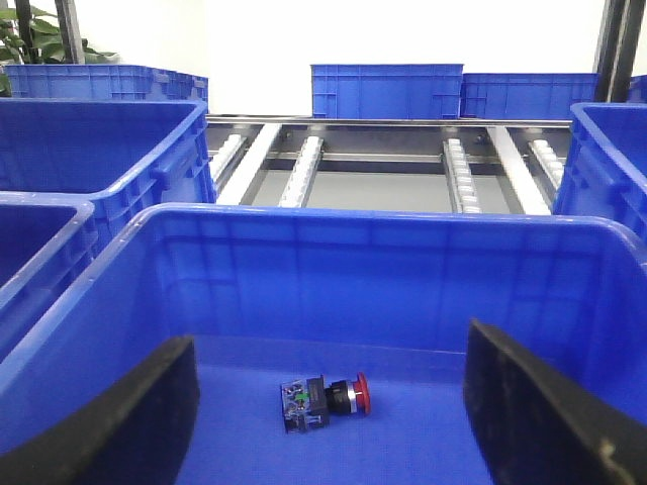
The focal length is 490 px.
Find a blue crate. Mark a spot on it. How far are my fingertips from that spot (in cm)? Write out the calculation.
Where the fingertips would meet: pixel (330, 366), depth ≈ 11.7 cm
Blue crate: pixel (365, 91), depth ≈ 133.9 cm
Forward = object depth − fingertip depth = 133.9 − 11.7 = 122.2 cm
Right of the fingertips ≈ 10.2 cm
Down from the fingertips ≈ -41.1 cm
Distance = √(forward² + right² + down²) = √(122.2² + 10.2² + (-41.1)²) = 129.3 cm
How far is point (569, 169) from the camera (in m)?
0.653
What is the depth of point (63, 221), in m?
0.479
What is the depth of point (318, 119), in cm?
107.4
